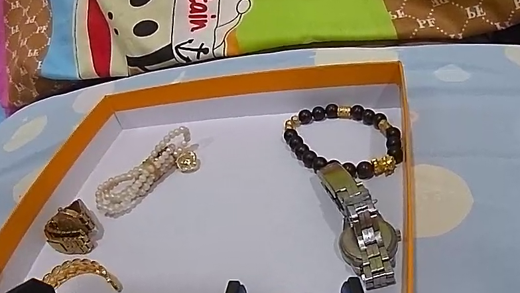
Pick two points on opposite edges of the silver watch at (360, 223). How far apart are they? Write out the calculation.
True size: about 2.1 cm
Opposite edges: (338, 239), (378, 211)
Apparent size = sqrt((378 - 338)^2 + (239 - 211)^2) = 49 px
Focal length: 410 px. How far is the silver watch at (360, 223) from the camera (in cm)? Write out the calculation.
Distance from the camera = focal length * true size / apparent size = 410 * 2.1 / 49 = 17.6 cm
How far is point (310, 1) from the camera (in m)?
0.38
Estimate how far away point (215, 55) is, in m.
0.39
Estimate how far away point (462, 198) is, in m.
0.18
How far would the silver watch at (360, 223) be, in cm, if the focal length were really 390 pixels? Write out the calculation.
Distance from the camera = focal length * true size / apparent size = 390 * 2.1 / 49 = 16.7 cm
